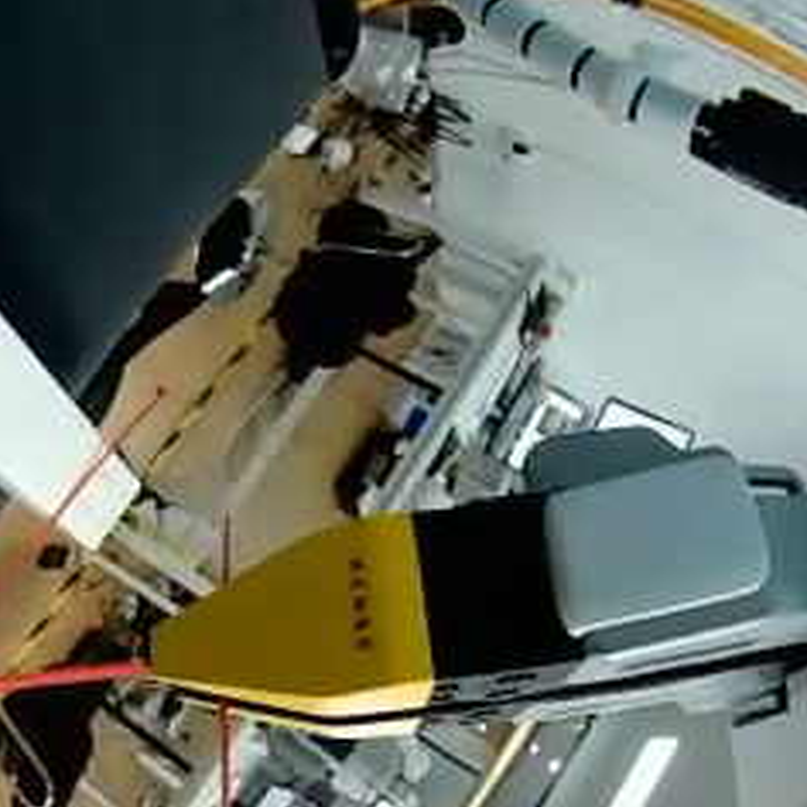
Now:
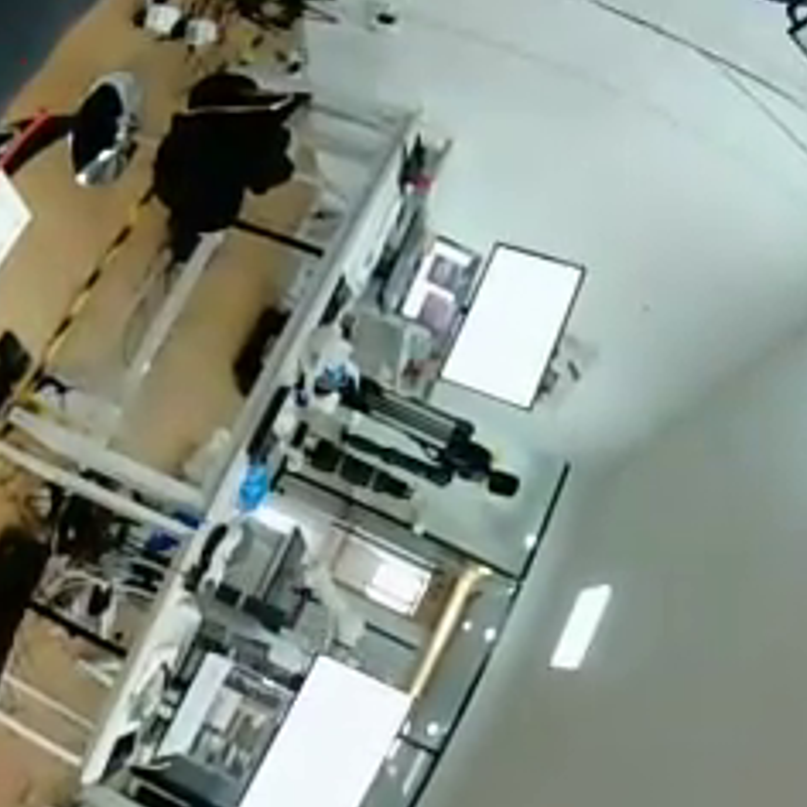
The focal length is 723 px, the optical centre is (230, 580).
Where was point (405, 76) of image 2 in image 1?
[535, 212]
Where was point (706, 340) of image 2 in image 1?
hidden
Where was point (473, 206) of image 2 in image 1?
[591, 354]
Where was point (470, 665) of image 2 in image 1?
[530, 794]
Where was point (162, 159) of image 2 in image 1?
[285, 293]
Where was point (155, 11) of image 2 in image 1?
[292, 133]
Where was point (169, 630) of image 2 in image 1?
[235, 763]
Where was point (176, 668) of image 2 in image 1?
[237, 795]
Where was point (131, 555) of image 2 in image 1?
hidden
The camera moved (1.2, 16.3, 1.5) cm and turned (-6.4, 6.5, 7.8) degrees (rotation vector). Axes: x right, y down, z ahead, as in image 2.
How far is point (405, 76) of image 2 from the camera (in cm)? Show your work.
Match in image 1: (535, 212)
Lens distortion: too large to triangulate
Estimated depth: about 247.2 cm
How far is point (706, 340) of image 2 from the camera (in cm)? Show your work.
Match in image 1: hidden, so can't triangulate
Estimated depth: about 307.7 cm
